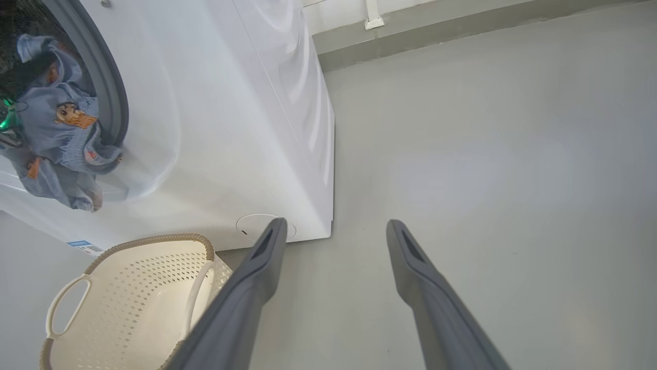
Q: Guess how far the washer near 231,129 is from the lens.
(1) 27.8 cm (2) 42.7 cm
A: (1)
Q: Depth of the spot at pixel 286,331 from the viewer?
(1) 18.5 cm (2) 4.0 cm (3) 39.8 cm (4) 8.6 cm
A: (3)
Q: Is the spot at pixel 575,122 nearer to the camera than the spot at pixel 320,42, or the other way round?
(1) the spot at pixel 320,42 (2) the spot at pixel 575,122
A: (2)
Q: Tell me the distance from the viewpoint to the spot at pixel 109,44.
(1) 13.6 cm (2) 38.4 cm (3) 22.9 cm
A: (3)
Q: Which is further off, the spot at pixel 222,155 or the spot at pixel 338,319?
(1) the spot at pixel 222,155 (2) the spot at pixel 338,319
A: (2)
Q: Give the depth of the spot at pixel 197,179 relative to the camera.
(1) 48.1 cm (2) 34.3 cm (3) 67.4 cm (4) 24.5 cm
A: (2)
